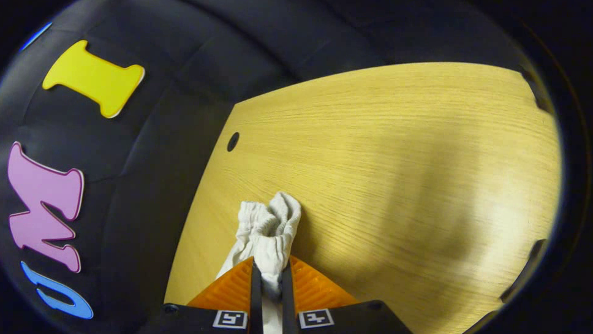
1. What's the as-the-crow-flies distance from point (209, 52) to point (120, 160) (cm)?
Straight line: 47 centimeters.
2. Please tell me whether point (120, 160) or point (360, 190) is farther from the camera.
It would be point (120, 160).
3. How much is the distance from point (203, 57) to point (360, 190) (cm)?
About 64 centimeters, straight-line.
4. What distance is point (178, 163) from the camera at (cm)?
Somewhere near 50 centimeters.
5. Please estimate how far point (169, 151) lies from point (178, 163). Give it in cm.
I get 5 centimeters.
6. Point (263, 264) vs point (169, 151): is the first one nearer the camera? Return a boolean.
True
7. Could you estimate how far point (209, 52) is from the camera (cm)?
50 centimeters from the camera.
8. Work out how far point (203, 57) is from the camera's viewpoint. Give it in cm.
About 49 centimeters from the camera.
